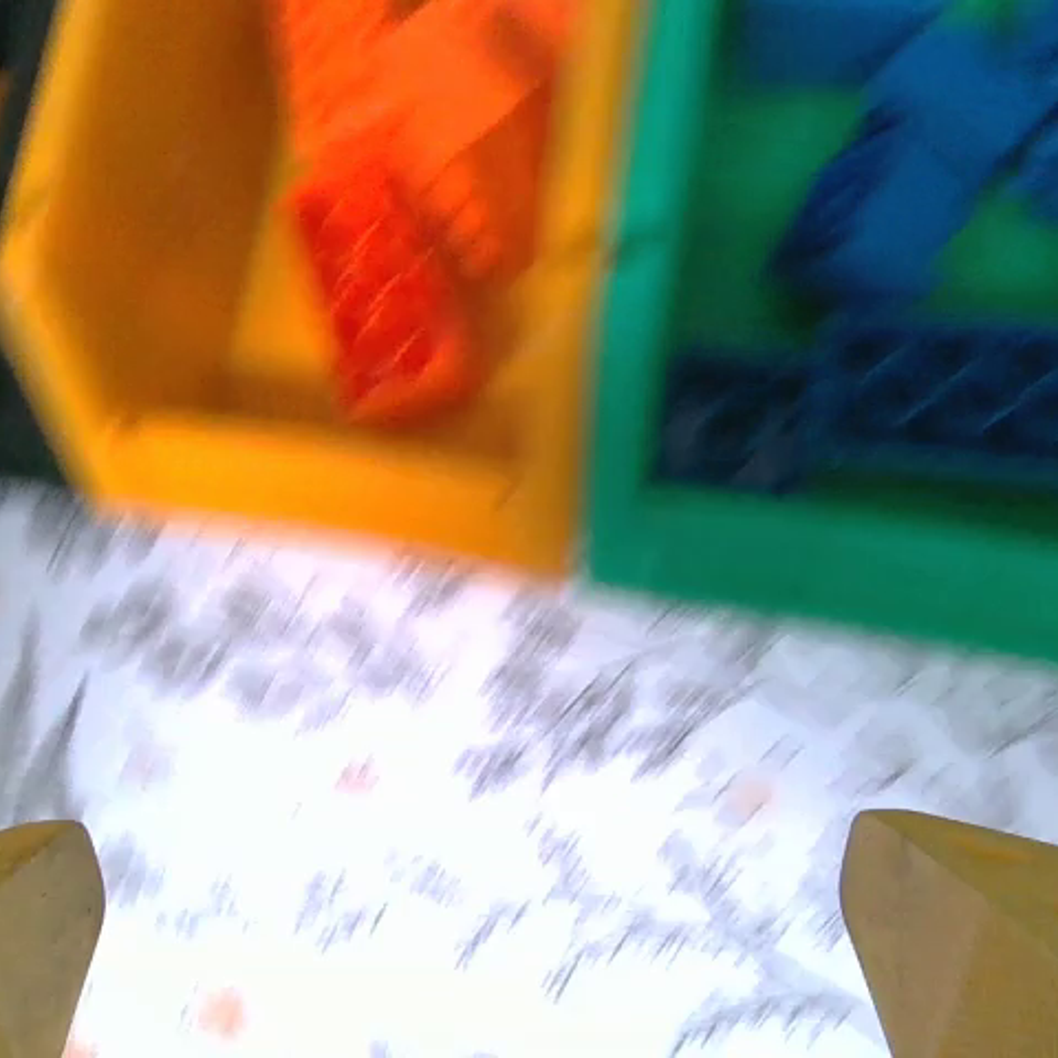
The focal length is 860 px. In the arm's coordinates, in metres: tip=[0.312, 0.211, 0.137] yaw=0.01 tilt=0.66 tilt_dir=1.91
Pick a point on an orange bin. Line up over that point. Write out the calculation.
Orange bin: at (153, 303)
Spot straight below the gripper: (588, 759)
Error right in the picture: about -0.094 m
Error up in the picture: about 0.110 m
Picture right, in the arm's axes = (cos(yaw), sin(yaw)) = (cos(0.01), sin(0.01)) = (1.000, 0.010)
Picture up, in the arm's axes = (-sin(yaw), cos(yaw)) = (-0.010, 1.000)
Move = error right * picture right + error up * picture up = -0.094 * (1.000, 0.010) + 0.110 * (-0.010, 1.000) = (-0.095, 0.109) m
Goal = tip + move = (0.312, 0.211) + (-0.095, 0.109) = (0.217, 0.320) m
Length of the move = sqrt((-0.095)^2 + 0.109^2) = 0.145 m
Lined up before the move (within 0.02 m)? 0.145 >= 0.02, so no
